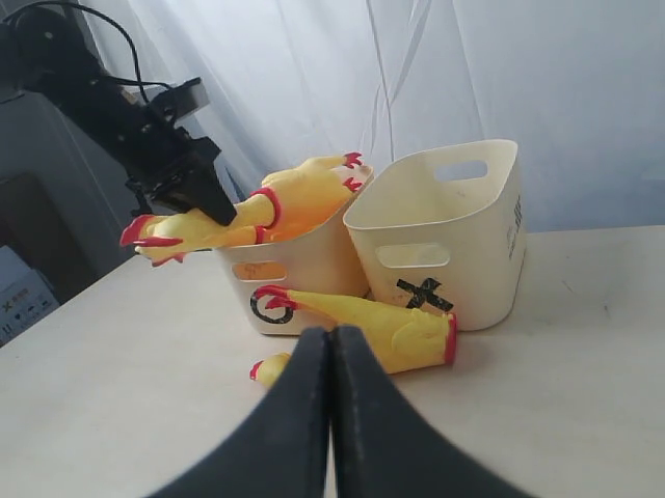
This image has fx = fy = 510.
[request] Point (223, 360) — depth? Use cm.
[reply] 66.4 centimetres
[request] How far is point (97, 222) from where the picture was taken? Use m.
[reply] 1.891 metres
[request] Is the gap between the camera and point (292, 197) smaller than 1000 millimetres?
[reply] yes
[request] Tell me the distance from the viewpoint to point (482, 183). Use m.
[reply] 0.713 metres
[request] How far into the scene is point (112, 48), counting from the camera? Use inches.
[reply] 45.9 inches
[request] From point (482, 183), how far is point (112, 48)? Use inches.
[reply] 35.6 inches
